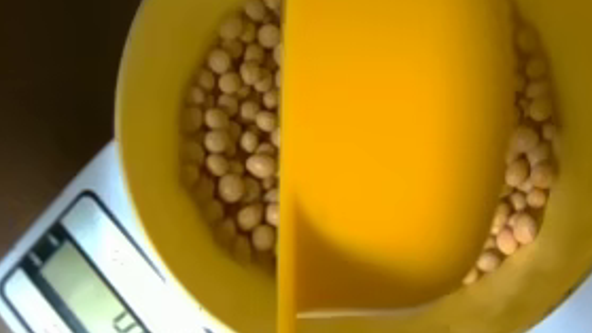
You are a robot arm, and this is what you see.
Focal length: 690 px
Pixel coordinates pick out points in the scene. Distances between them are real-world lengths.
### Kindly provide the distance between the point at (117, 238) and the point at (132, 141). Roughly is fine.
Roughly 72 millimetres in a straight line.

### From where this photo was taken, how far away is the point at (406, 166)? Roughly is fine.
Close to 95 millimetres.

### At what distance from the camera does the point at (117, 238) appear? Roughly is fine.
Around 232 millimetres.

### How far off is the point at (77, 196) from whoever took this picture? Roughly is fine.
233 millimetres from the camera.

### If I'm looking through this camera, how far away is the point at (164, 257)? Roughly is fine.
It's about 168 millimetres away.

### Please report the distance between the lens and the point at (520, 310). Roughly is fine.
About 152 millimetres from the camera.

